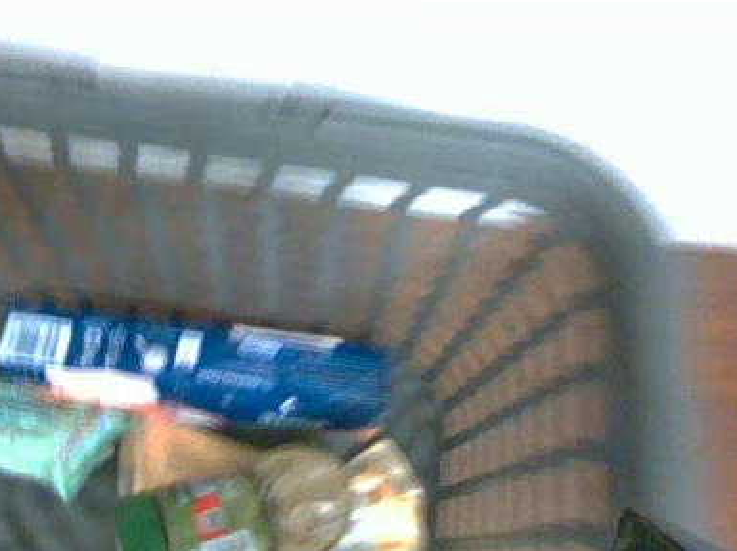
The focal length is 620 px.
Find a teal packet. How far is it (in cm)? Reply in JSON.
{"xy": [33, 437], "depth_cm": 42.7}
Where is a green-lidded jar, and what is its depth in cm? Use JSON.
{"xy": [190, 525], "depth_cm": 39.2}
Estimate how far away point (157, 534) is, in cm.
38.9
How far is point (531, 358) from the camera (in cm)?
32.8
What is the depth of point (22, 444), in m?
0.427
